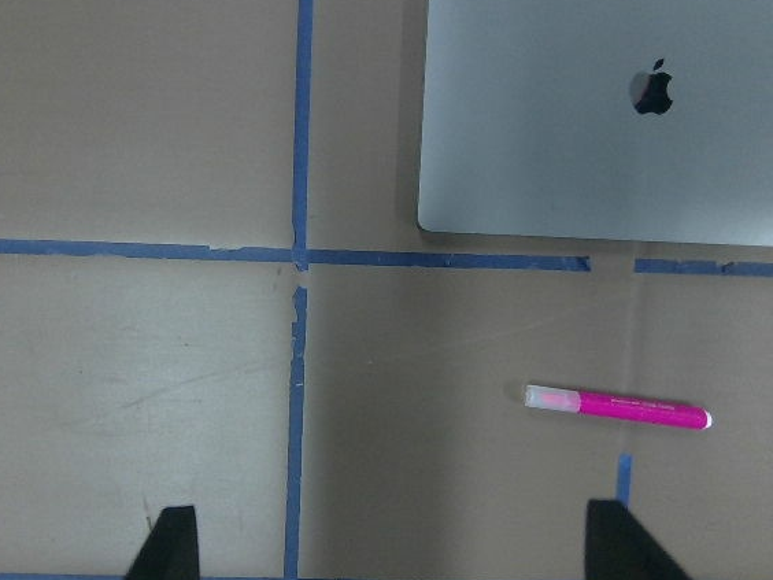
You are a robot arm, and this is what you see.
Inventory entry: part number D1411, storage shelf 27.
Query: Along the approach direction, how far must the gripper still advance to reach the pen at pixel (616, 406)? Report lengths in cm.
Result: Around 29.0 centimetres.
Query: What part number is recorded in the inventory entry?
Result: D1411
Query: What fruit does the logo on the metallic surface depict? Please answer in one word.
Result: Apple
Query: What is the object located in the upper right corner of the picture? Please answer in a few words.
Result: A closed silver laptop
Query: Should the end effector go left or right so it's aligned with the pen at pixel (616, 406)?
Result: Right.
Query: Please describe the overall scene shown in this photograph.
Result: The photograph looks down on a brownish-grey surface divided into sections by strips of blue tape. A closed silver laptop lies at the upper right, and a bright pink marker with a translucent cap lies below it. Two dark gripper fingers are visible at the bottom edge.
